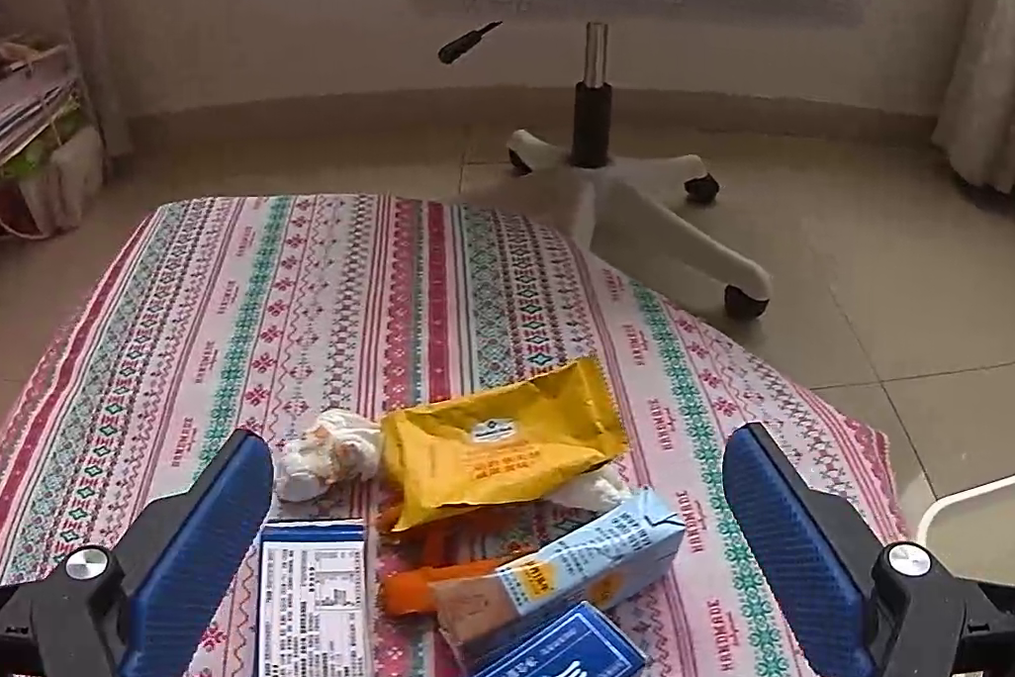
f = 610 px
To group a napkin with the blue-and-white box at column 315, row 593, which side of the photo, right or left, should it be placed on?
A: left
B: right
A
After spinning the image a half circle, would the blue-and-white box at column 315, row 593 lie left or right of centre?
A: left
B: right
B
